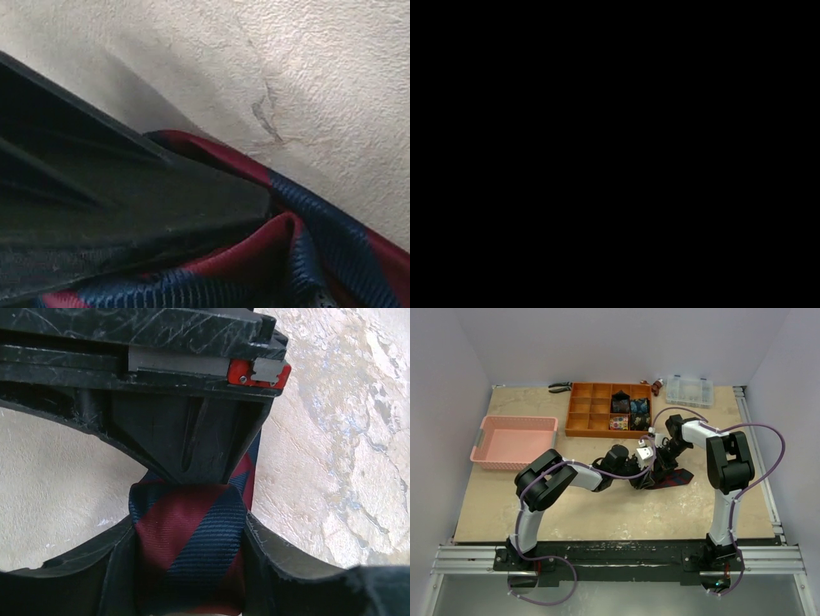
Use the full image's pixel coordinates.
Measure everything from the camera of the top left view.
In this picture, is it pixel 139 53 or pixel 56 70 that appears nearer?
pixel 139 53

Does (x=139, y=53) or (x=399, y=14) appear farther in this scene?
(x=139, y=53)

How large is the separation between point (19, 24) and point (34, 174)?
0.084 meters

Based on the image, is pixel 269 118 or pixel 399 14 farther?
pixel 269 118

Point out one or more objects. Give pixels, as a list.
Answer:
- tie (392, 278)

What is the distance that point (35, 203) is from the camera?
4.65 inches

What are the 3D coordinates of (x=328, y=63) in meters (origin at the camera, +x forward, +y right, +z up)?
(0.107, 0.025, 0.018)

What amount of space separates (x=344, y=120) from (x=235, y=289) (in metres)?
0.043

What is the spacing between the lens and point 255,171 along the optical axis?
14.0 cm

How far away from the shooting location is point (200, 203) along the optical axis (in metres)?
0.127

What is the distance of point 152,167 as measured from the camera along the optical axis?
0.438ft

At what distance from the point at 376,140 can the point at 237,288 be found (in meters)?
0.044

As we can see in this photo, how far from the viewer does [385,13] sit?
0.092 metres

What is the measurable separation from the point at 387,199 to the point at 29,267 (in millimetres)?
73

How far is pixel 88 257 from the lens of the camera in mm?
111

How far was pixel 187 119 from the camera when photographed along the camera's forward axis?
15.2 cm

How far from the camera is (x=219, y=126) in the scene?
14.4 centimetres

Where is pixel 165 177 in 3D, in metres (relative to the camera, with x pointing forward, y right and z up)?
(0.132, -0.009, -0.005)
